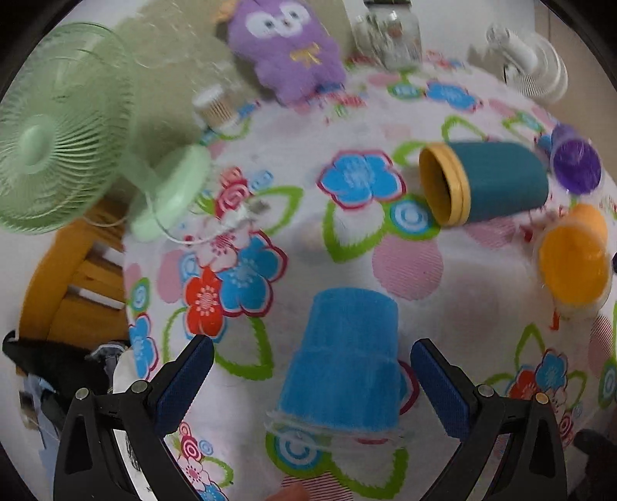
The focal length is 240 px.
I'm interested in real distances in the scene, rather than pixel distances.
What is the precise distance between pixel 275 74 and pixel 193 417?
421 millimetres

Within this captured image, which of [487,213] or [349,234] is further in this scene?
[349,234]

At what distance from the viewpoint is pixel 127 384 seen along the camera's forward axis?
1.117 ft

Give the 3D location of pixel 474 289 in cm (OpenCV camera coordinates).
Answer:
(12.1, 1.5, 14.4)

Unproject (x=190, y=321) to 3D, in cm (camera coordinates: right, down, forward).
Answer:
(-11.7, 5.2, 20.6)

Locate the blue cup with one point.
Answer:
(347, 358)

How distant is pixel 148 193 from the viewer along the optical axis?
10.21 inches

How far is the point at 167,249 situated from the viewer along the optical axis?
25.5 cm

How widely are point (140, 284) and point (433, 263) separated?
32.7 cm

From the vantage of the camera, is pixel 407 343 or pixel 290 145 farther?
pixel 290 145

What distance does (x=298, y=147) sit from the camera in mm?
248

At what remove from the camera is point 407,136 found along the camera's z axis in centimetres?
21.1

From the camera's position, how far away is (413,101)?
0.756 ft

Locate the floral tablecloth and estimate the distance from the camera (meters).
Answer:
[455,301], 0.146 meters

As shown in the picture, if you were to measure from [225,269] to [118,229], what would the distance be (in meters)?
0.32

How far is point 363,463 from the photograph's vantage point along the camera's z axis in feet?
0.40

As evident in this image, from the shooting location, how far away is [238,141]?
0.962ft

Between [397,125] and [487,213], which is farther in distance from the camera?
[397,125]

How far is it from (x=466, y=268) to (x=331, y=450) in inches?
6.58
